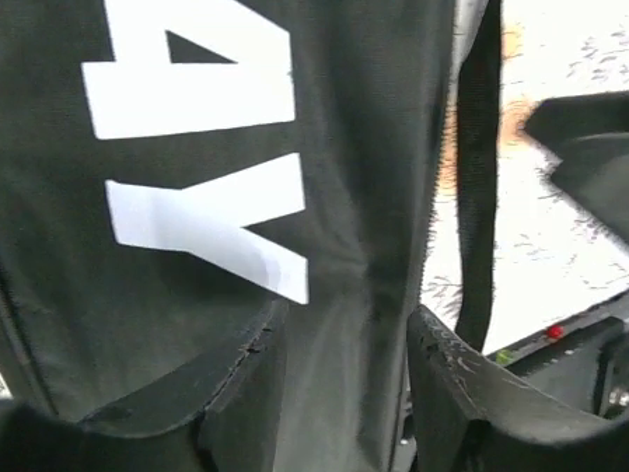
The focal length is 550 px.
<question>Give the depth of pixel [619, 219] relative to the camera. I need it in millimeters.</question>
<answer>about 115 mm</answer>
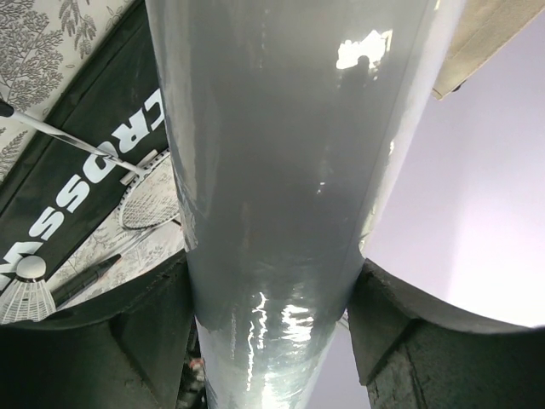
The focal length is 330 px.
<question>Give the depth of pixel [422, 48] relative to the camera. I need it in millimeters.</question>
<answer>about 61 mm</answer>
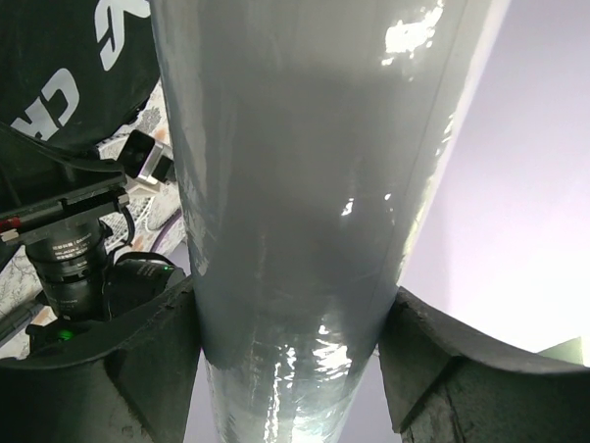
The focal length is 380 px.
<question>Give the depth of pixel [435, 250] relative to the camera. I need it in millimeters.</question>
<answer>about 812 mm</answer>
